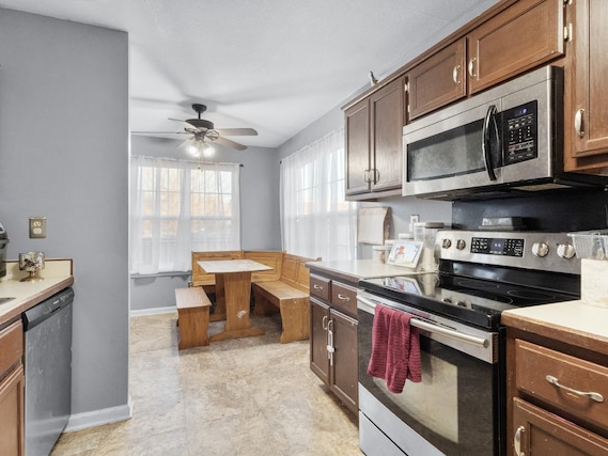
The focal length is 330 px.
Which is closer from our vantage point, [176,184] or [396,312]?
[396,312]

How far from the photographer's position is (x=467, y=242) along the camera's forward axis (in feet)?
5.83

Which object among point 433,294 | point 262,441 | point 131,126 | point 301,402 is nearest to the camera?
point 433,294

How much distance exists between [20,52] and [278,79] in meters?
1.76

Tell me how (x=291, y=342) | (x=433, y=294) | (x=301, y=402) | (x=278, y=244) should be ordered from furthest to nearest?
(x=278, y=244), (x=291, y=342), (x=301, y=402), (x=433, y=294)

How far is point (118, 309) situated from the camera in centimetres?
209

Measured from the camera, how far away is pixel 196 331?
129 inches

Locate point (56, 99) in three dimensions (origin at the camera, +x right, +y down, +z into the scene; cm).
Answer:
(-150, -78, 196)

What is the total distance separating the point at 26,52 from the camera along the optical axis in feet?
6.27

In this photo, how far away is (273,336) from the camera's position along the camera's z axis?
361cm

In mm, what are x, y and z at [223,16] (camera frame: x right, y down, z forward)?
(-488, -1283, 1994)

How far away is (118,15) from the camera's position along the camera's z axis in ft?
6.38

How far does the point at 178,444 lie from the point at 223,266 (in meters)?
2.16

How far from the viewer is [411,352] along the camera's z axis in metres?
1.34

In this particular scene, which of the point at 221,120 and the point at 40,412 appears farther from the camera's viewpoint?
the point at 221,120

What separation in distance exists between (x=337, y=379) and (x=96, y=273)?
167cm

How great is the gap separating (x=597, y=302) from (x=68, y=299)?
96.4 inches

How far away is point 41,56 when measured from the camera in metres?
1.93

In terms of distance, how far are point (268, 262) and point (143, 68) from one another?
2.88 meters

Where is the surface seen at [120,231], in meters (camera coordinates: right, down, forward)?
(-1.18, 0.02, 2.10)

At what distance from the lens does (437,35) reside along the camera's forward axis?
7.27 ft

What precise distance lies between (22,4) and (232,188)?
327 centimetres

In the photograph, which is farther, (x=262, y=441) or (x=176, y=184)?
(x=176, y=184)
